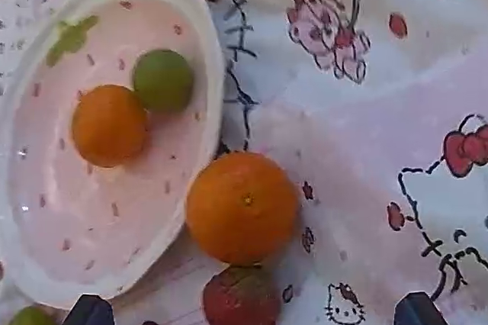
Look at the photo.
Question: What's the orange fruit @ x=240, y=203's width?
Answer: roughly 0.042 metres

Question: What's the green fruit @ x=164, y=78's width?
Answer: roughly 0.032 metres

